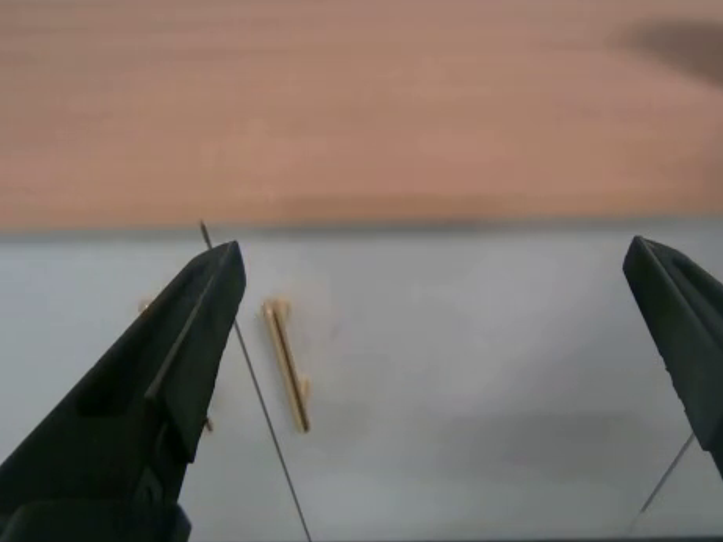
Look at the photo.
The range from the camera to the surface at x=510, y=231 is two hundred ninety-seven millimetres.
The estimated depth of the surface at x=529, y=72 from the camera is four hundred thirty-eight millimetres.
The surface at x=43, y=325 has a depth from the camera of three hundred seventy-eight millimetres.
Of the surface at x=493, y=182 and the surface at x=322, y=495, the one sitting further away is the surface at x=322, y=495.
The estimated distance from the surface at x=510, y=231 to the surface at x=88, y=177 is two hundred sixty-two millimetres.
The depth of the surface at x=88, y=177 is three hundred twenty-five millimetres.
The surface at x=383, y=146 has a depth from the camera of three hundred thirty-eight millimetres.
In the real scene, the surface at x=383, y=146 and the surface at x=322, y=495 are separated by four hundred thirty-five millimetres, point to point.
